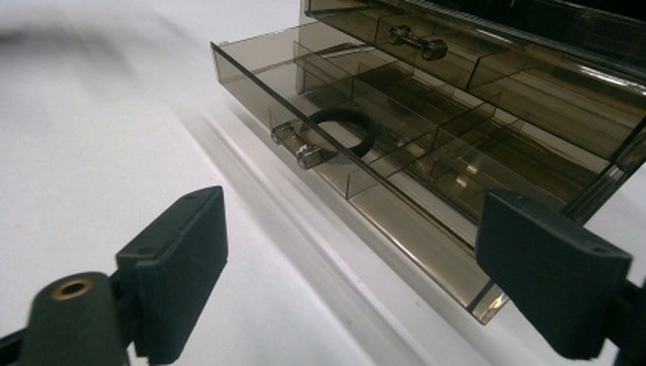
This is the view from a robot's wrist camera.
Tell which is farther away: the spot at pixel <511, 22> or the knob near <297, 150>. The spot at pixel <511, 22>
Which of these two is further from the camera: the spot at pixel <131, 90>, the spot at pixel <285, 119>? The spot at pixel <131, 90>
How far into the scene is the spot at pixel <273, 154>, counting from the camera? 236 mm
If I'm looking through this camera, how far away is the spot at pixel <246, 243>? 176 mm
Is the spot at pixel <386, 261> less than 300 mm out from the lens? Yes
